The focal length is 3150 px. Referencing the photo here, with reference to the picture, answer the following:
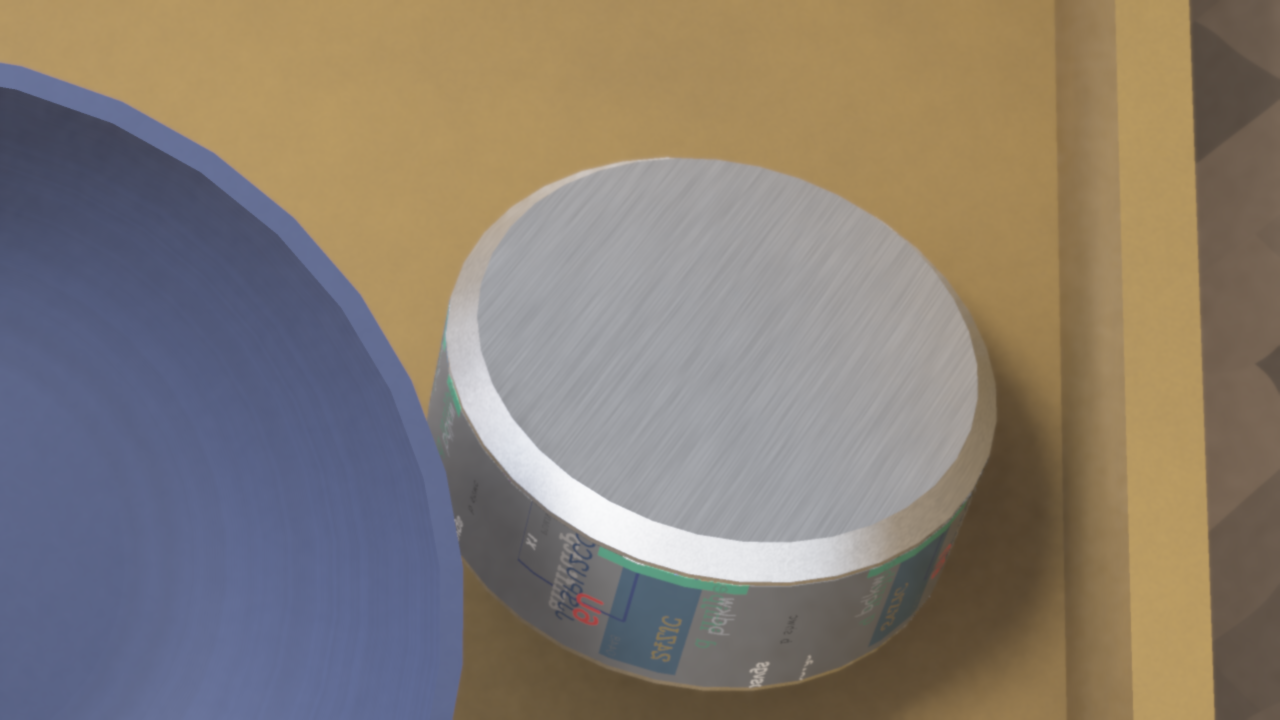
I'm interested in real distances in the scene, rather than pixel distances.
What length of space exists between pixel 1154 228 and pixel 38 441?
0.529 feet

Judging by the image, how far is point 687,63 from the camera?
54.6cm

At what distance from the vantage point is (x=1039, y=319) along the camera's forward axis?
528 mm

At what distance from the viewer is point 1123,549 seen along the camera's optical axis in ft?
1.449

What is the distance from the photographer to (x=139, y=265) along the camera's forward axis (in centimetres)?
42.4

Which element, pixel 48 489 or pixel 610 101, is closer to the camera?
pixel 48 489

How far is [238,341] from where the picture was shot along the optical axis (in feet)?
1.397

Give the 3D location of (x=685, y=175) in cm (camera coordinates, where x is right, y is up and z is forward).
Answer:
(0.7, 2.9, 49.7)

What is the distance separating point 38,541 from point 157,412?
2.5cm

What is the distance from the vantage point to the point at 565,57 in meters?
0.547

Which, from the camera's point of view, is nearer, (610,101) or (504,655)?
(504,655)

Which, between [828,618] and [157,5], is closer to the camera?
[828,618]

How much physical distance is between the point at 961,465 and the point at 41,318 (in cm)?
13.6

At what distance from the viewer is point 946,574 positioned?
1.675 ft

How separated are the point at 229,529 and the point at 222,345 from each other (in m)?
0.028

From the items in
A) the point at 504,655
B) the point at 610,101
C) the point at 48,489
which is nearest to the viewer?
the point at 48,489

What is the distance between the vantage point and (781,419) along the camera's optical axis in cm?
46.7

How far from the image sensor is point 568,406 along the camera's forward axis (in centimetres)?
46.1

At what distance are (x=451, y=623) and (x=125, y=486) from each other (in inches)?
2.22

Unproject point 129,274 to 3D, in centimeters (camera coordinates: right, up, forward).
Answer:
(-6.9, 1.2, 42.6)

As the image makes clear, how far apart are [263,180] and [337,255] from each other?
0.76 inches

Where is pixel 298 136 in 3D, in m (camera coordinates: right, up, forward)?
(-0.059, 0.038, 0.541)

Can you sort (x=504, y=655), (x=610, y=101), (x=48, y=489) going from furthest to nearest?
1. (x=610, y=101)
2. (x=504, y=655)
3. (x=48, y=489)
